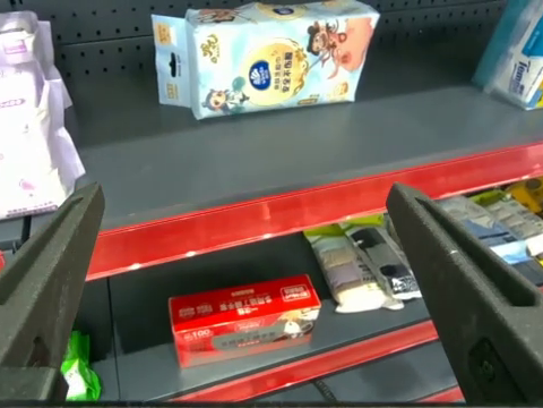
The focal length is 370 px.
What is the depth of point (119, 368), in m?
0.65
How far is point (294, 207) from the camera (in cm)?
34.5
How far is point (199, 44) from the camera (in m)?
0.38
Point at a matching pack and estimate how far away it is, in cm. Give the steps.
Position in the image: (266, 57)
Edge pixels: (156, 68), (366, 47)
Size in the image = sqrt((366 - 156)^2 + (68 - 47)^2) = 211 px
Physical size: about 24.5 cm
Distance from the camera = focal length * physical size / size in the image = 370 * 24.5 / 211 = 43.0 cm
